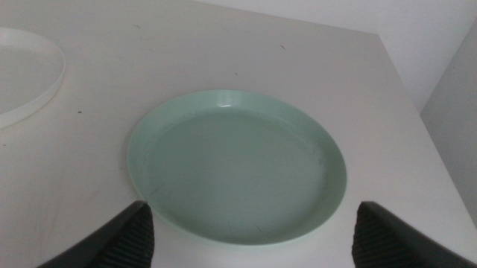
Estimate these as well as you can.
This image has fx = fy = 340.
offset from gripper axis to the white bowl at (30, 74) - left: 23.3 centimetres, up: 0.3 centimetres
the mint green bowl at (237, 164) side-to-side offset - left: 0.9 centimetres
